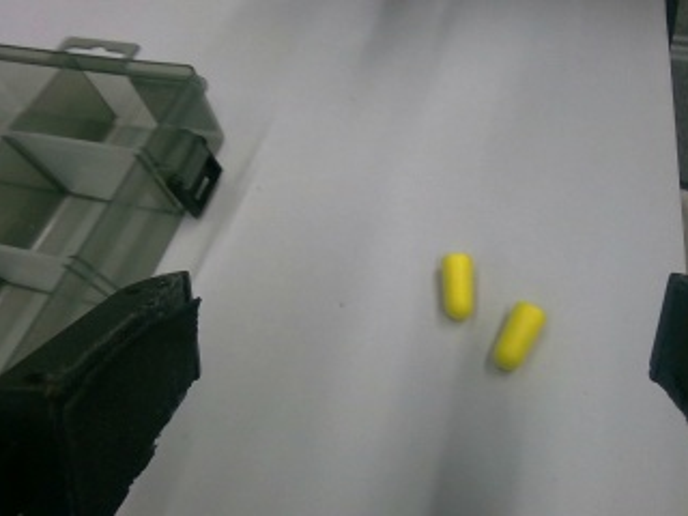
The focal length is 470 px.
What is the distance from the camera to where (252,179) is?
0.22m

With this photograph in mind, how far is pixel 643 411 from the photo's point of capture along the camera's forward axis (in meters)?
0.15

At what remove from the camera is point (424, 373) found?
16.8 cm

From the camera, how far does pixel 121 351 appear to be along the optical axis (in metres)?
0.07

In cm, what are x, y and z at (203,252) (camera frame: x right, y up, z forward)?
(-6.0, 0.2, 20.6)

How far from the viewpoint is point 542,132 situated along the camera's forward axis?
21.6cm

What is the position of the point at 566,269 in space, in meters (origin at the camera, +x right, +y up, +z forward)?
(0.089, -0.005, 0.180)

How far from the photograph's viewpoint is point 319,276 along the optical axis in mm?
193

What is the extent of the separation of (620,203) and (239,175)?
172mm

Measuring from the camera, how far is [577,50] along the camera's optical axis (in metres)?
0.24

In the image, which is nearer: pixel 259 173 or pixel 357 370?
pixel 357 370

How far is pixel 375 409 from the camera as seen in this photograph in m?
0.16

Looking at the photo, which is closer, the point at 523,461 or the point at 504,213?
the point at 523,461

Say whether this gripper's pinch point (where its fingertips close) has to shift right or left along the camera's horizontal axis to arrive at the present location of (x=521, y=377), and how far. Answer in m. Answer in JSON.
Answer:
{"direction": "right", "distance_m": 0.044}

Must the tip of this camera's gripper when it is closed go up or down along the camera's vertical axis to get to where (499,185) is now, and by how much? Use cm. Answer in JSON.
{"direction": "up", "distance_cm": 3.9}

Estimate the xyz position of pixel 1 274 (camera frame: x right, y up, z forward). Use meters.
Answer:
(-0.138, -0.007, 0.198)

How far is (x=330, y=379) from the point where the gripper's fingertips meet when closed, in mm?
75

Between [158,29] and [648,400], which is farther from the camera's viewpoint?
[158,29]

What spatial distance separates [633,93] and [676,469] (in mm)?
175

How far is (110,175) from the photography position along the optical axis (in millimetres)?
200

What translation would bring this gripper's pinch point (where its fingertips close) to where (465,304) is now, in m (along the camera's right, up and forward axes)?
(0.025, -0.011, 0.057)

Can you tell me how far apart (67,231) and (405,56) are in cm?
18.9

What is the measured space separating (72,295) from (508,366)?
0.488 ft

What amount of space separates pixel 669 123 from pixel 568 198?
0.230 ft

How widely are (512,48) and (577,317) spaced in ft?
0.51

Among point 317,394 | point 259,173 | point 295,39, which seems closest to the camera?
point 317,394

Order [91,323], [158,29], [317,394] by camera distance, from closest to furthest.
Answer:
[91,323]
[317,394]
[158,29]
